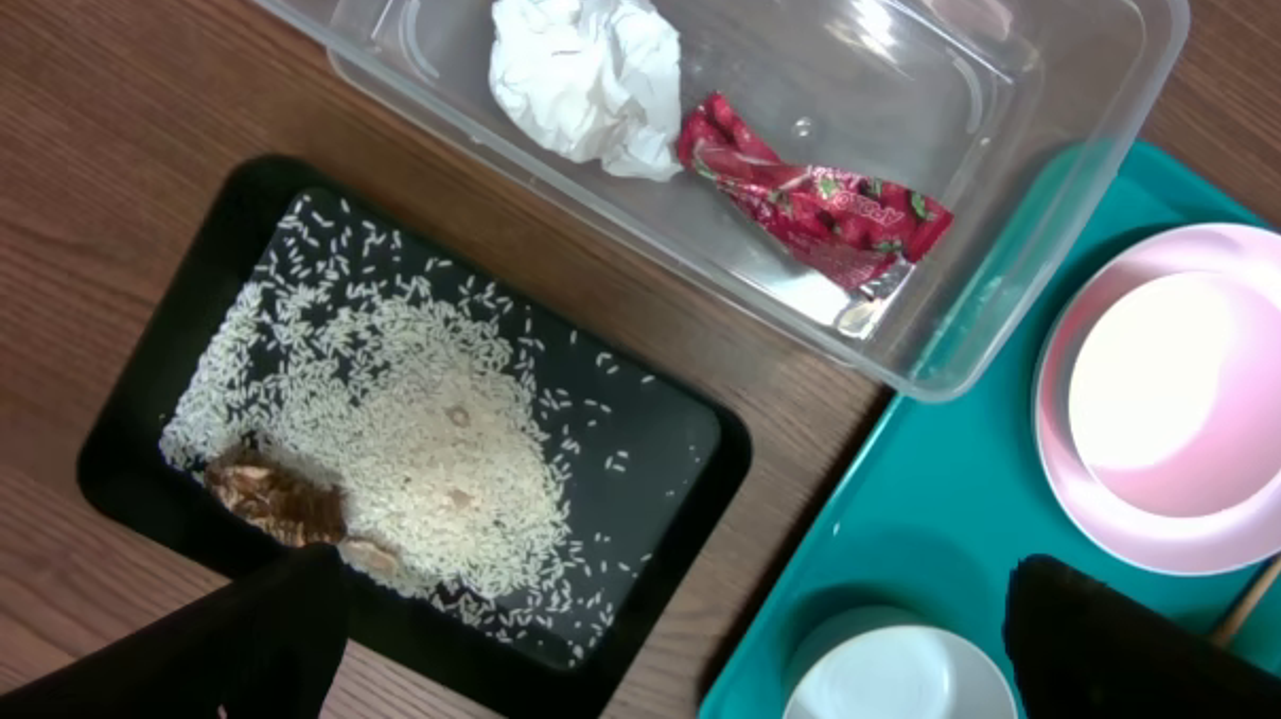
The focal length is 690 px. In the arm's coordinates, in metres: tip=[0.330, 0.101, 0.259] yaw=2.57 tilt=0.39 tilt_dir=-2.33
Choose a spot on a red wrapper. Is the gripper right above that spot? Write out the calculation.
Red wrapper: pixel (851, 221)
Going straight down, the gripper lands at: (638, 366)
Offset right in the image ≈ 0.094 m
Offset up in the image ≈ 0.071 m
Image right, in the arm's axes = (cos(yaw), sin(yaw)) = (cos(2.57), sin(2.57)) = (-0.841, 0.541)
Image up, in the arm's axes = (-sin(yaw), cos(yaw)) = (-0.541, -0.841)
Move = offset right × image right + offset up × image up = 0.094 × (-0.841, 0.541) + 0.071 × (-0.541, -0.841) = (-0.117, -0.009) m
Target = tip + move = (0.330, 0.101) + (-0.117, -0.009) = (0.213, 0.092) m
Distance to move = √((-0.117)² + (-0.009)²) = 0.117 m
Lined up (within 0.02 m)? 0.117 ≥ 0.02, so no
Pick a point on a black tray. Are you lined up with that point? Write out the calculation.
Black tray: pixel (652, 507)
Going straight down, the gripper lands at: (638, 366)
Offset right in the image ≈ 0.008 m
Offset up in the image ≈ -0.076 m
Image right, in the arm's axes = (cos(yaw), sin(yaw)) = (cos(2.57), sin(2.57)) = (-0.841, 0.541)
Image up, in the arm's axes = (-sin(yaw), cos(yaw)) = (-0.541, -0.841)
Move = offset right × image right + offset up × image up = 0.008 × (-0.841, 0.541) + (-0.076) × (-0.541, -0.841) = (0.034, 0.068) m
Target = tip + move = (0.330, 0.101) + (0.034, 0.068) = (0.364, 0.169) m
Distance to move = √(0.034² + 0.068²) = 0.076 m
Lined up (within 0.02 m)? 0.076 ≥ 0.02, so no
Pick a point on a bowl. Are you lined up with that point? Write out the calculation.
Bowl: pixel (883, 667)
Going straight down, the gripper lands at: (638, 366)
Offset right in the image ≈ 0.134 m
Offset up in the image ≈ -0.164 m
Image right, in the arm's axes = (cos(yaw), sin(yaw)) = (cos(2.57), sin(2.57)) = (-0.841, 0.541)
Image up, in the arm's axes = (-sin(yaw), cos(yaw)) = (-0.541, -0.841)
Move = offset right × image right + offset up × image up = 0.134 × (-0.841, 0.541) + (-0.164) × (-0.541, -0.841) = (-0.024, 0.210) m
Target = tip + move = (0.330, 0.101) + (-0.024, 0.210) = (0.306, 0.311) m
Distance to move = √((-0.024)² + 0.210²) = 0.211 m
Lined up (within 0.02 m)? 0.211 ≥ 0.02, so no
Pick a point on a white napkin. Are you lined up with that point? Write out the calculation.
White napkin: pixel (586, 41)
Going straight down, the gripper lands at: (638, 366)
Offset right in the image ≈ -0.025 m
Offset up in the image ≈ 0.149 m
Image right, in the arm's axes = (cos(yaw), sin(yaw)) = (cos(2.57), sin(2.57)) = (-0.841, 0.541)
Image up, in the arm's axes = (-sin(yaw), cos(yaw)) = (-0.541, -0.841)
Move = offset right × image right + offset up × image up = -0.025 × (-0.841, 0.541) + 0.149 × (-0.541, -0.841) = (-0.060, -0.139) m
Target = tip + move = (0.330, 0.101) + (-0.060, -0.139) = (0.270, -0.038) m
Distance to move = √((-0.060)² + (-0.139)²) = 0.151 m
Lined up (within 0.02 m)? 0.151 ≥ 0.02, so no
